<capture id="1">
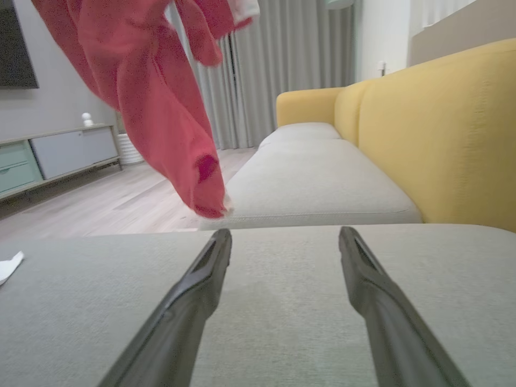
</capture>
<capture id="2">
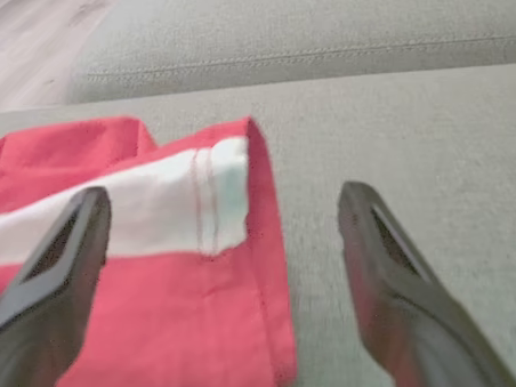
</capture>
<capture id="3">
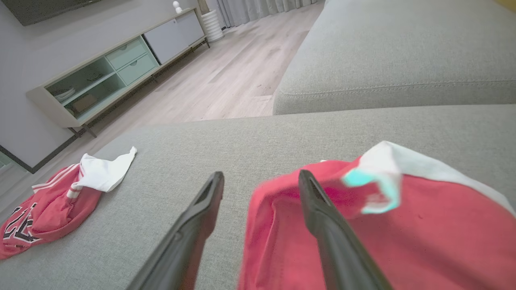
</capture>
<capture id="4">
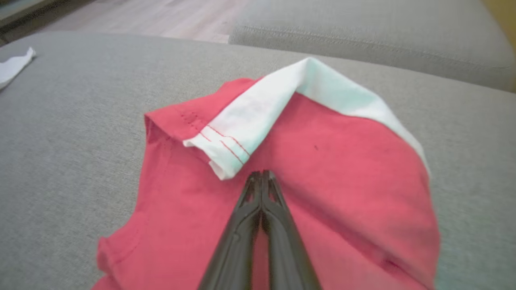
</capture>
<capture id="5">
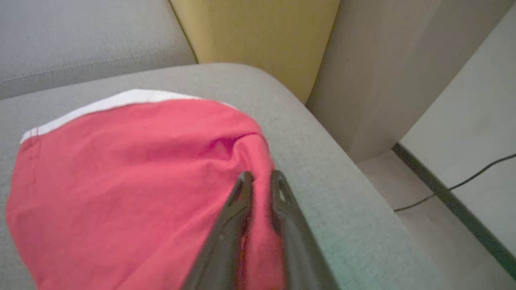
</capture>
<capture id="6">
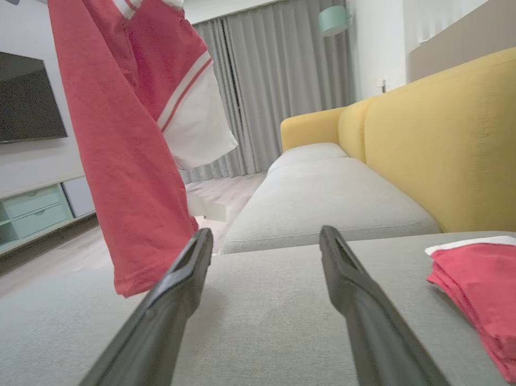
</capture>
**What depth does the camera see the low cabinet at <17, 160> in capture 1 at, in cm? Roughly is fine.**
201 cm

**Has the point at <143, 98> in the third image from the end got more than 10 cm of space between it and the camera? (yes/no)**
yes

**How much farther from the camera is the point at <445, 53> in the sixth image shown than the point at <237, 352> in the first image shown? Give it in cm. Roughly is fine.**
97 cm

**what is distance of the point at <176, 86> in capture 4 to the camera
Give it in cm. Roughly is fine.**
21 cm

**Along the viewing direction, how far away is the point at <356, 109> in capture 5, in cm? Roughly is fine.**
50 cm

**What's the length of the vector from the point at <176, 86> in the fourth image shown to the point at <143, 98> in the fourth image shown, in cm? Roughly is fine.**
4 cm

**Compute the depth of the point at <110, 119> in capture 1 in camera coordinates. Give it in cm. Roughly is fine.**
343 cm

